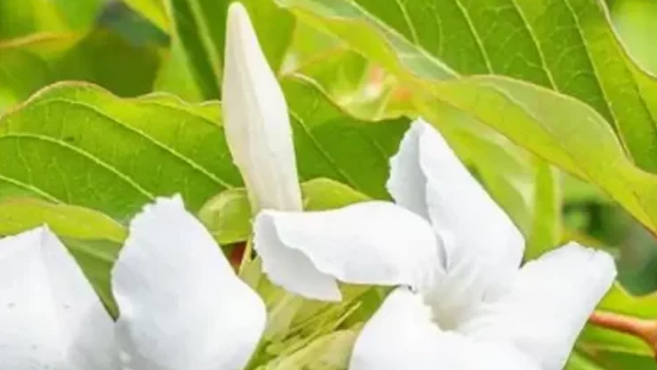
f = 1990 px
### The flower bud at (257, 119) is how far from the flower petal at (182, 317)?
4 cm

### Distance of the point at (322, 344) relative to the point at (544, 207)?
A) 14 cm
B) 24 cm
C) 5 cm
D) 8 cm
D

### Does the flower bud at (257, 119) lie beyond 69 cm of the camera?
A) No
B) Yes
A

### Estimate, in the real 3D scene, the distance from the point at (197, 59) to the point at (329, 353).
A) 19 cm
B) 9 cm
B

### What's the distance to the flower petal at (182, 317) from the camera position?
A) 16 cm
B) 28 cm
B

### between the point at (322, 344) and the point at (197, 59) which is further from camera
A) the point at (322, 344)
B) the point at (197, 59)
B

### Guess how far the point at (544, 207) is from the lens.
A) 37 cm
B) 65 cm
C) 113 cm
A

